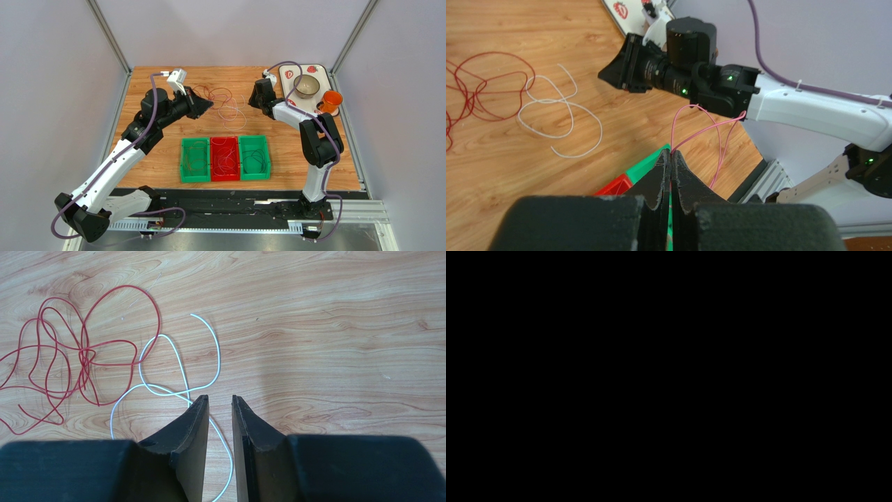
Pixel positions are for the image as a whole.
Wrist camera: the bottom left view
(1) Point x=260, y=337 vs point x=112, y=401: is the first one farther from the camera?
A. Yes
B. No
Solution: B
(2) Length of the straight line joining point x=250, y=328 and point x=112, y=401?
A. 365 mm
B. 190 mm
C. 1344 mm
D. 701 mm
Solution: B
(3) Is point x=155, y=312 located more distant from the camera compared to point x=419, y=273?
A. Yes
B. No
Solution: A
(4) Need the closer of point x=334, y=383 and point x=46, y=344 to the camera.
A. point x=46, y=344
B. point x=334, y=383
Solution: B
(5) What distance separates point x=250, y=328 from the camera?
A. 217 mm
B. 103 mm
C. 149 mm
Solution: A
